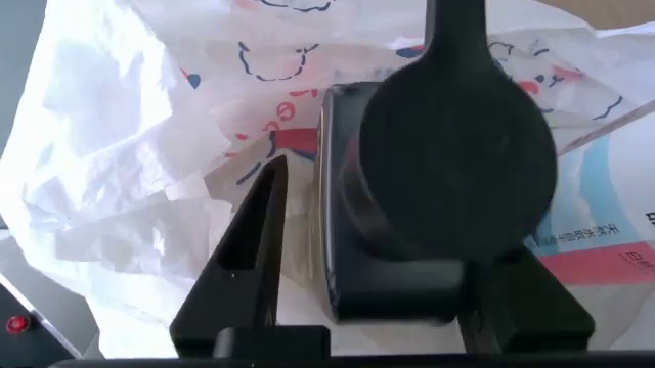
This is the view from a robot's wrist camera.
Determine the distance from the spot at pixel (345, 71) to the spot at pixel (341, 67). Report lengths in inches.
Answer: Approx. 0.1 in.
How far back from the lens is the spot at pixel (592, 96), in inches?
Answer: Approx. 8.0 in.
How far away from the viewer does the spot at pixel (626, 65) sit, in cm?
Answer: Approx. 19.6 cm.
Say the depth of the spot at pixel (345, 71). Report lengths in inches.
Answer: Approx. 6.6 in.
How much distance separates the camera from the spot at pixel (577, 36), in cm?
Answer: Approx. 19.2 cm.
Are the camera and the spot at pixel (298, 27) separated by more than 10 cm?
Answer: Yes.
